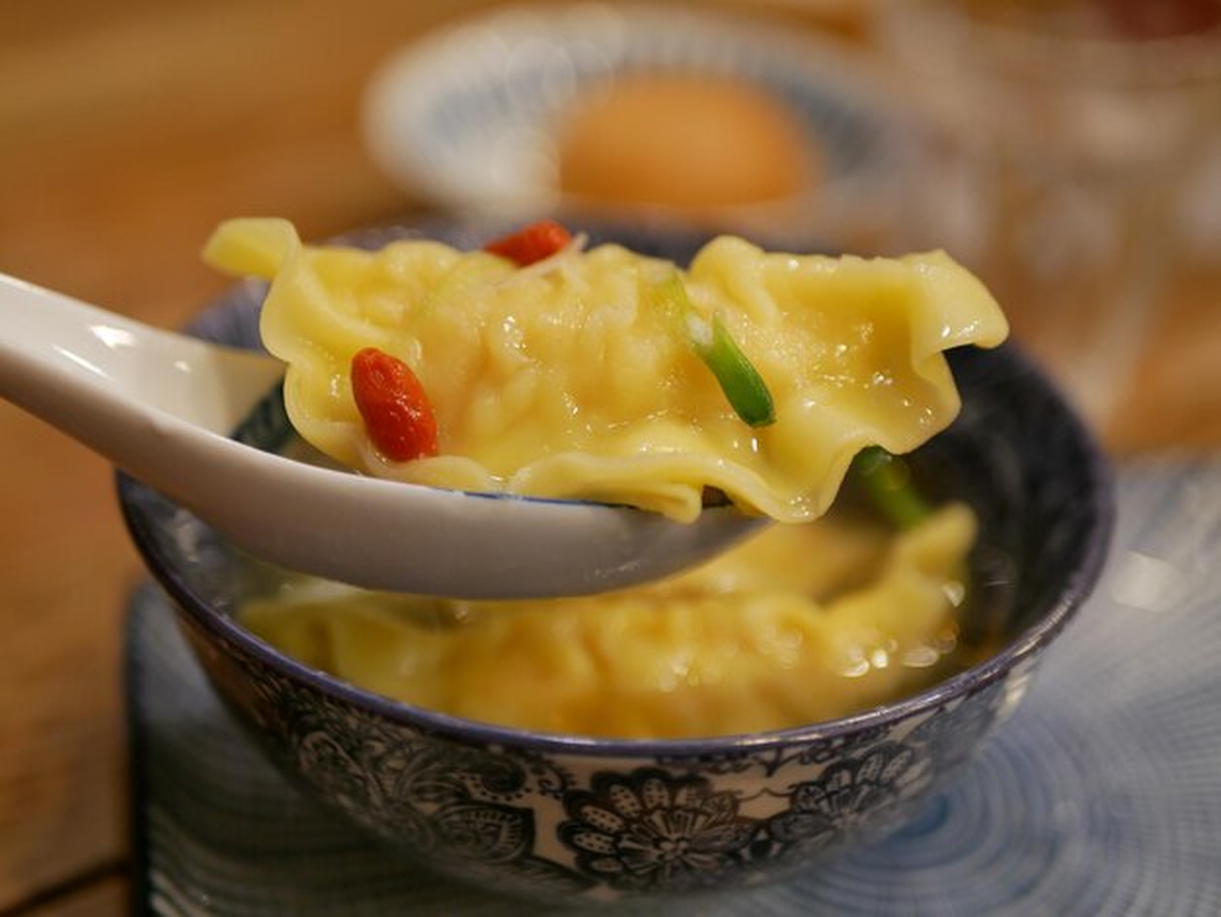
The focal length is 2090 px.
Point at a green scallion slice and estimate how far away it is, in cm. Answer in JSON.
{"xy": [718, 354], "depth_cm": 21.5}
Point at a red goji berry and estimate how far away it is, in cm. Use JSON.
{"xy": [393, 406], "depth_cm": 21.6}
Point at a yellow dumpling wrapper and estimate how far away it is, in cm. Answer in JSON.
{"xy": [621, 365], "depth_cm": 21.9}
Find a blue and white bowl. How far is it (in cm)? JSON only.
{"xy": [658, 787], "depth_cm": 20.4}
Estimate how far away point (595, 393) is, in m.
0.221
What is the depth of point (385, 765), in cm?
20.9
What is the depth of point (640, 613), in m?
0.248
